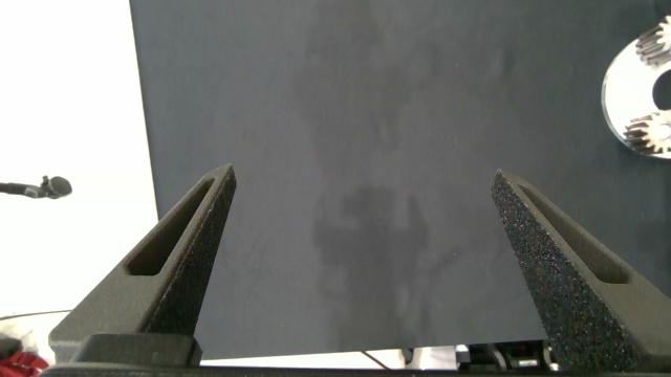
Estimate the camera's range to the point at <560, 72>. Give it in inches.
approximately 15.0 in
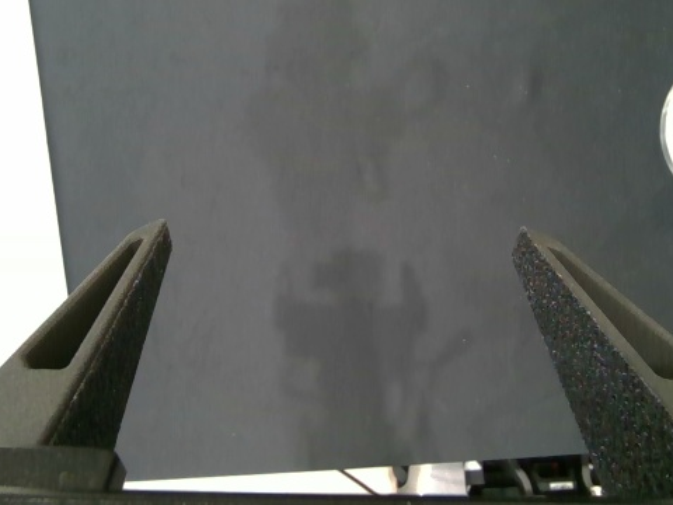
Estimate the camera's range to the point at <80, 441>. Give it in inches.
approximately 2.8 in
